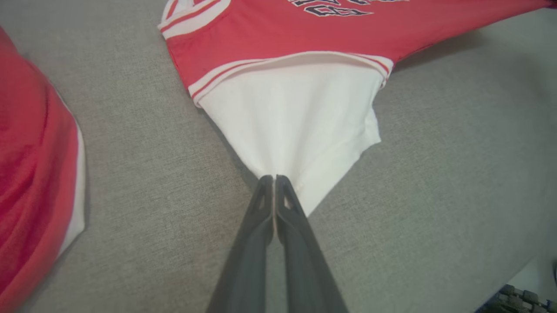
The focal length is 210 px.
Depth-wise, pixel <321, 26> or pixel <158, 115>: which comes first?
Options: pixel <158, 115> | pixel <321, 26>

pixel <158, 115>

Depth-wise, pixel <282, 113> or pixel <222, 17>: which comes first?
Options: pixel <282, 113> | pixel <222, 17>

pixel <282, 113>

Depth-wise, the white sleeve seen at <296, 126> or pixel <465, 107>: which comes first?
Options: the white sleeve seen at <296, 126> | pixel <465, 107>

the white sleeve seen at <296, 126>

How distant is pixel <282, 113> from the white sleeve seen at <296, 126>?
Options: 4.3 inches | 0.5 inches | 1.0 inches | 2.1 inches

0.5 inches

Pixel <244, 22> — depth?
Options: 5.1 inches | 7.5 inches

7.5 inches

What depth does the camera see pixel <433, 184> at?
Options: 12.7 inches | 7.1 inches

7.1 inches

Pixel <158, 115> and pixel <321, 26>: distance?
Options: 3.5 inches | 6.5 inches | 11.9 inches

6.5 inches

Say how far pixel <222, 17> is from pixel <465, 107>.
Options: 7.0 inches | 10.1 inches

10.1 inches

